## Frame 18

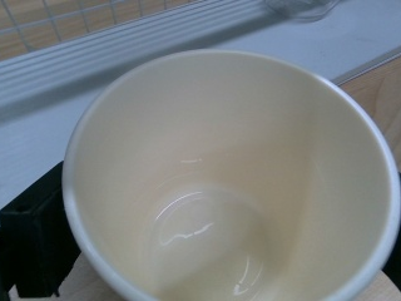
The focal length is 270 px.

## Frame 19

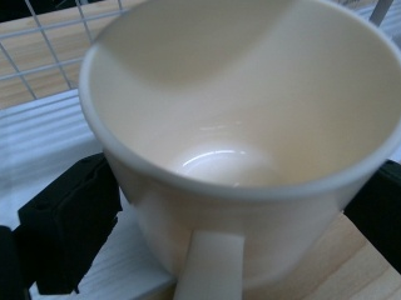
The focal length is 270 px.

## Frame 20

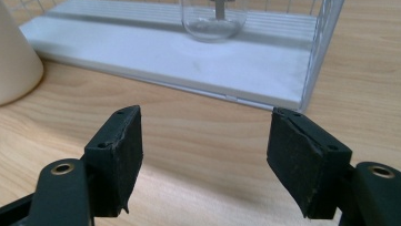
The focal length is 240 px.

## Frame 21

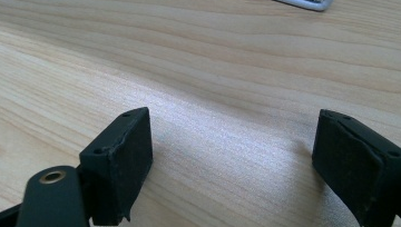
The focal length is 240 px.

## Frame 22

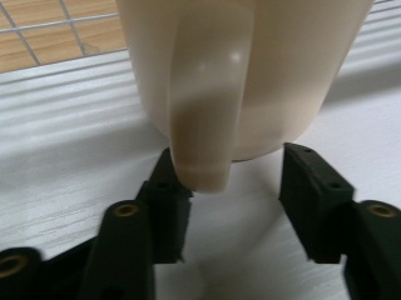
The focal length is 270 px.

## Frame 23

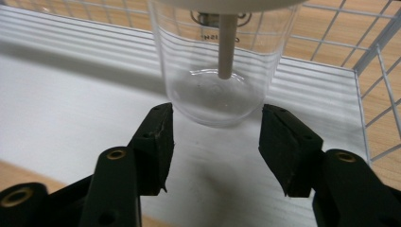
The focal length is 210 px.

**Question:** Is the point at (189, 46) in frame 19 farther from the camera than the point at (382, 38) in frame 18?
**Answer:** no

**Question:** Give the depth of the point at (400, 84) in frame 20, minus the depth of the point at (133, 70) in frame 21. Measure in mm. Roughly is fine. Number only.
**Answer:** 92

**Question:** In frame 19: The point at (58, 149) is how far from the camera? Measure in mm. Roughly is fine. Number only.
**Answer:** 165

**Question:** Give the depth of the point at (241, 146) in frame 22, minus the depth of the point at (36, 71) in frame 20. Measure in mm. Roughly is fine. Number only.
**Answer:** -164

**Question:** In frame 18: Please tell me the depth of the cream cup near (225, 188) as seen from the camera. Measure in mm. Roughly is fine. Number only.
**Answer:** 125

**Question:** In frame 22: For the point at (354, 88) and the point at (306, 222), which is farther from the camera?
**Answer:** point at (354, 88)

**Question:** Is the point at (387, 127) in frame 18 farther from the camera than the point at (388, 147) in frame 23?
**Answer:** yes

